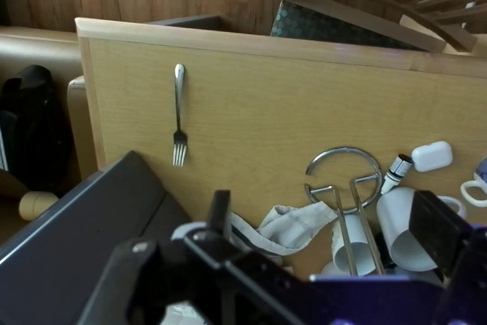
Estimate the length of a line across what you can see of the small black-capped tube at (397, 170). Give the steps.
True size ≈ 8.1 cm
Edges: (381, 194), (407, 156)
Size in pixels = √((407 − 381)² + (194 − 156)²) = 46 px
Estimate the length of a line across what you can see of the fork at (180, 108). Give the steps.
True size ≈ 18.5 cm
Edges: (180, 166), (181, 64)
Size in pixels = √((181 − 180)² + (166 − 64)²) = 102 px
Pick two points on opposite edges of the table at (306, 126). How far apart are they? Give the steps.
True size ≈ 29.5 cm
Edges: (299, 206), (315, 42)
Size in pixels = √((315 − 299)² + (206 − 42)²) = 165 px
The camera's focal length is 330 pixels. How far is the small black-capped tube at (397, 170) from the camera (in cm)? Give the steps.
Distance from the camera = focal length × true size / size in pixels = 330 × 8.1 / 46 = 58.1 cm
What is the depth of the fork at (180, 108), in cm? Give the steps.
Distance from the camera = focal length × true size / size in pixels = 330 × 18.5 / 102 = 59.9 cm
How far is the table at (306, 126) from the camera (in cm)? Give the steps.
Distance from the camera = focal length × true size / size in pixels = 330 × 29.5 / 165 = 59.0 cm
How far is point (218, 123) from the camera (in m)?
0.573
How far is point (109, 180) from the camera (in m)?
0.532
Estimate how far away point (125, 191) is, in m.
0.554
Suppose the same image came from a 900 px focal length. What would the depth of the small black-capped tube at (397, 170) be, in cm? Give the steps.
Distance from the camera = focal length × true size / size in pixels = 900 × 8.1 / 46 = 158.5 cm
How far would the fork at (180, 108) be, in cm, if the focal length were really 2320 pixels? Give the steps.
Distance from the camera = focal length × true size / size in pixels = 2320 × 18.5 / 102 = 420.8 cm
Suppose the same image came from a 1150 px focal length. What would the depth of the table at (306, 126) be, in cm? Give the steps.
Distance from the camera = focal length × true size / size in pixels = 1150 × 29.5 / 165 = 205.6 cm
